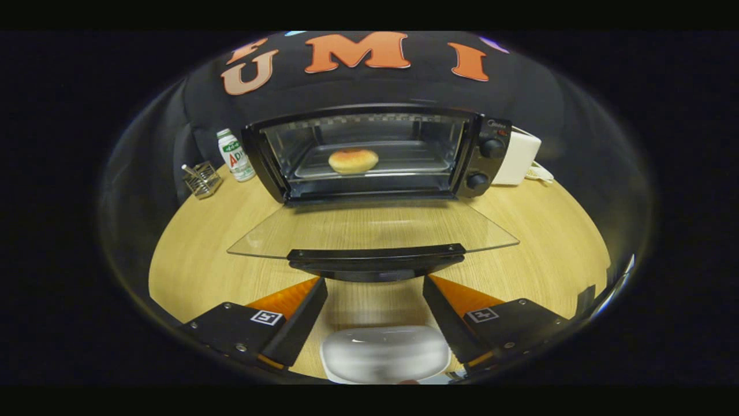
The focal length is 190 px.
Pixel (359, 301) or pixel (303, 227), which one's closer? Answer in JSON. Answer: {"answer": "pixel (359, 301)"}
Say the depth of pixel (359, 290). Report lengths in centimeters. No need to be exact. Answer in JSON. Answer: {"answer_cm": 21}
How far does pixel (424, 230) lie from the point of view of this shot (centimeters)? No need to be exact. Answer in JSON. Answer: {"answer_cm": 26}
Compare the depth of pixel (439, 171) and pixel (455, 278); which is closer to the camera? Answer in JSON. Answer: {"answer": "pixel (455, 278)"}
